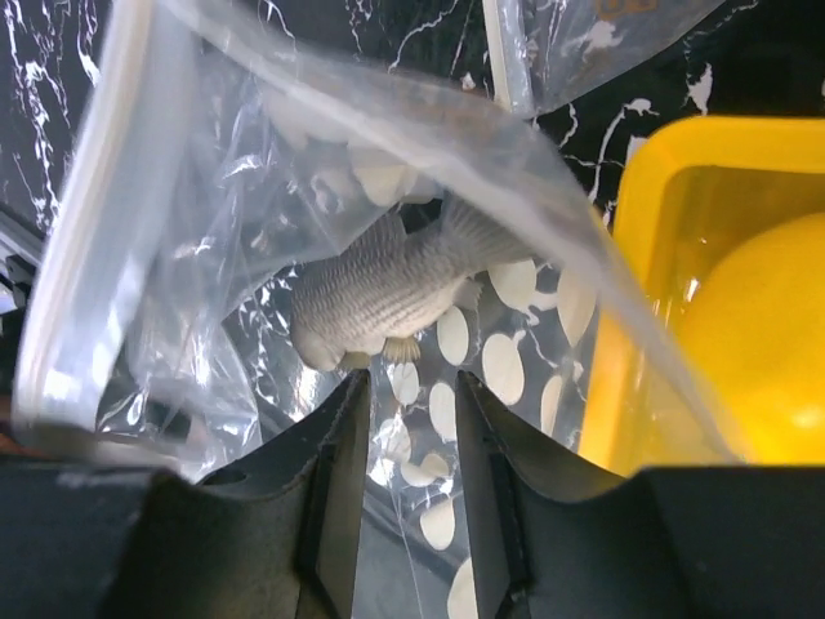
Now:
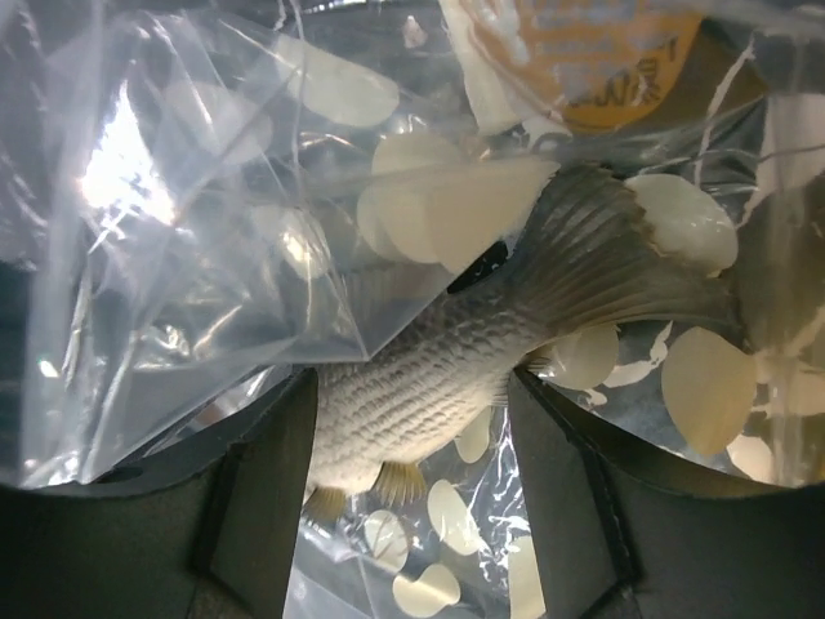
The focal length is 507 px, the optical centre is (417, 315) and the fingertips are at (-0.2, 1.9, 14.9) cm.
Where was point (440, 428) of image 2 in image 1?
[419, 318]
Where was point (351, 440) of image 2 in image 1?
[361, 324]
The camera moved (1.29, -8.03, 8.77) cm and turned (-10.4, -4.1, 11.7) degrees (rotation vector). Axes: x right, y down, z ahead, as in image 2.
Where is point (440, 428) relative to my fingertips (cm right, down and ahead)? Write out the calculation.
Same point in image 1: (419, 318)
Lens distortion: small
Corrected for the turn = (419, 318) rotated by (10.4, 4.1, -11.7) degrees = (447, 221)
Parallax in y = 221 - 428 = -207 px
Pixels from centre = 221 - 315 = -94 px
Depth = (focal length * move down - pixels from centre * move ahead) / parallax = (507 * (-8.03) - (-94) * 8.77) / (-207) = (-4071.21 - (-824.38)) / (-207) = -3246.83 / (-207) = 15.7 cm
Right of the camera = (x - centre x) * depth / focal length = (440 - 417) * 15.7 / 507 = 0.7 cm
Down from the camera = (y - centre y) * depth / focal length = (428 - 315) * 15.7 / 507 = 3.5 cm
From the fingertips = (right, down, depth) - fingertips = (0.7, 3.5, 15.7) - (-0.2, 1.9, 14.9) = (0.9, 1.6, 0.8) cm
Would closing now pinch that exact spot? maybe
